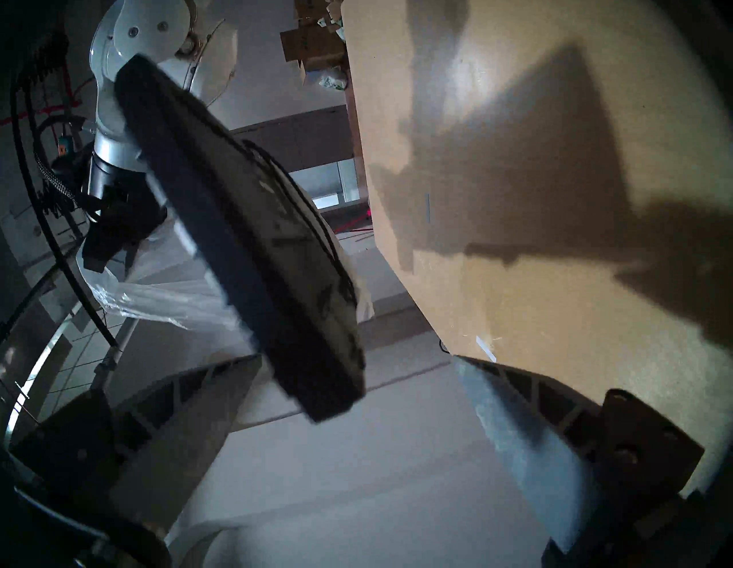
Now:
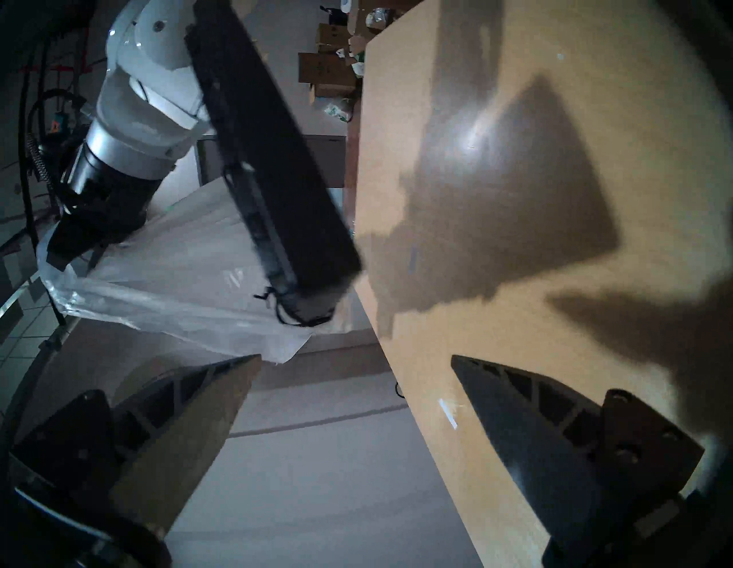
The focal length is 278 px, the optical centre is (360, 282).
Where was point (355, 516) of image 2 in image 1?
[418, 473]
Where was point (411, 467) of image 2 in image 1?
[466, 419]
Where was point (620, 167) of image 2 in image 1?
[597, 57]
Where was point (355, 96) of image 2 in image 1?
[345, 61]
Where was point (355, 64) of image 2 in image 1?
[339, 30]
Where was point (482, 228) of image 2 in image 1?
[485, 152]
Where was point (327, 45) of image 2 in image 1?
[306, 18]
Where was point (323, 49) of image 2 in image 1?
[302, 23]
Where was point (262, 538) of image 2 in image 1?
[333, 506]
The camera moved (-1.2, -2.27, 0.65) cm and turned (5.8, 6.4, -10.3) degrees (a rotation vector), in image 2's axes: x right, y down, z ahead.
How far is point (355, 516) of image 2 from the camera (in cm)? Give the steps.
Same point in image 1: (418, 473)
Lens distortion: too large to triangulate
Depth by eye: about 122.6 cm
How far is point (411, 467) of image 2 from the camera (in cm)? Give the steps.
Same point in image 1: (466, 419)
Lens distortion: too large to triangulate
Depth by eye: about 140.2 cm
